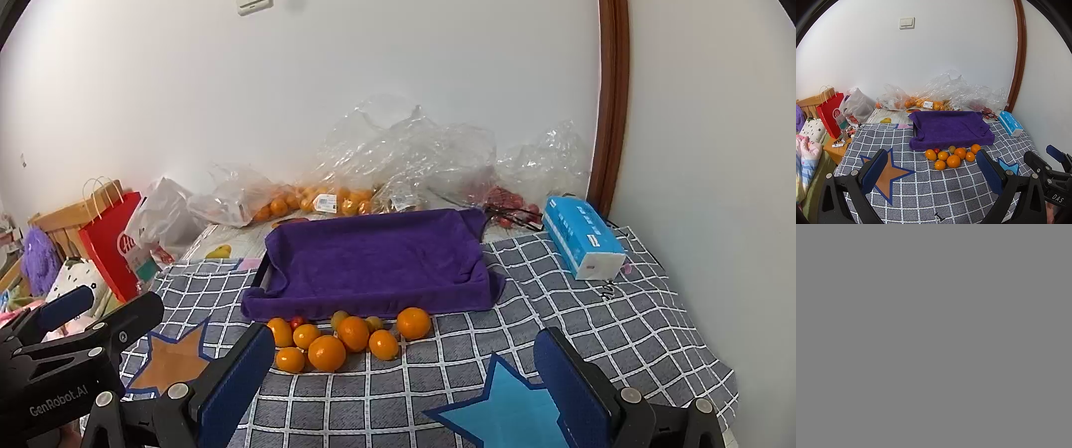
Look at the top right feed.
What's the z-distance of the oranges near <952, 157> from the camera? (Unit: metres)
Estimated at 0.306 metres.
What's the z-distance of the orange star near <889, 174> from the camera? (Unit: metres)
Estimated at 0.266 metres.
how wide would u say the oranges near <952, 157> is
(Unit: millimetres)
Best guess: 44 millimetres.
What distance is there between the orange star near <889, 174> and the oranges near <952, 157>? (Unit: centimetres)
Best guess: 19.8 centimetres.
